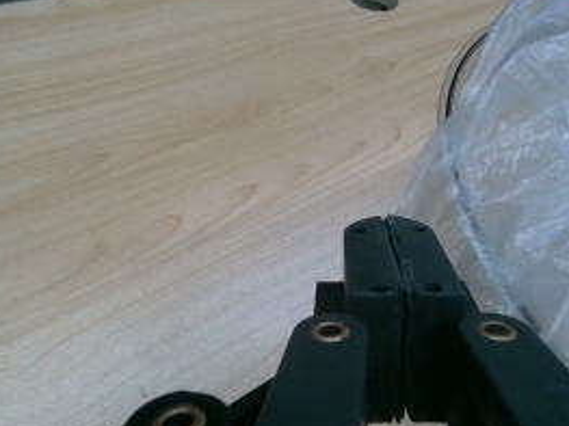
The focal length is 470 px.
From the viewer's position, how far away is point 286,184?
298 millimetres

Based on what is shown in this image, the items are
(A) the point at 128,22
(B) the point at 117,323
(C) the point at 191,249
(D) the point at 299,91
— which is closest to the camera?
(B) the point at 117,323

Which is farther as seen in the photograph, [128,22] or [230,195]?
[128,22]

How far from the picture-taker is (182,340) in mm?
234

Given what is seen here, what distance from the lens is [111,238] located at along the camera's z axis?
26.6cm

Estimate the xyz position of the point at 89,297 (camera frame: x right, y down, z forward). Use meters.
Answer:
(-0.097, 0.043, 0.245)

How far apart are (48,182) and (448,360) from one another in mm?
268

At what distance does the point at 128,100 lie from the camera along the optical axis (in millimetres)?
332

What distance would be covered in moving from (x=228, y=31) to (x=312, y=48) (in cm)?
6.9

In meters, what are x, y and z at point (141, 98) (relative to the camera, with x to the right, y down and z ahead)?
(-0.095, -0.077, 0.334)

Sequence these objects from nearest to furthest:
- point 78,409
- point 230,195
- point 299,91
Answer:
point 78,409 < point 230,195 < point 299,91

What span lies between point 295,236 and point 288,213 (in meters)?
0.017

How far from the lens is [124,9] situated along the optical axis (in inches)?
15.50

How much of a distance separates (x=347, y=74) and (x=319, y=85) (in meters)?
0.028

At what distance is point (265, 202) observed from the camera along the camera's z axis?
289mm

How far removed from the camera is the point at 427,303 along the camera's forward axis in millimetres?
78

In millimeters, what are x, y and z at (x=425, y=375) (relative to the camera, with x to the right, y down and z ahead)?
(25, 29, 79)

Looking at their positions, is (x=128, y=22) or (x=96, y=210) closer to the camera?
(x=96, y=210)

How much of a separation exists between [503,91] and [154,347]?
0.643 ft

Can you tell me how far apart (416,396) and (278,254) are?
190 millimetres

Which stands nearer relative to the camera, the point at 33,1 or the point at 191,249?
the point at 191,249

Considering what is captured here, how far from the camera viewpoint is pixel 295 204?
0.289 meters

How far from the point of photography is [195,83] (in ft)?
1.142
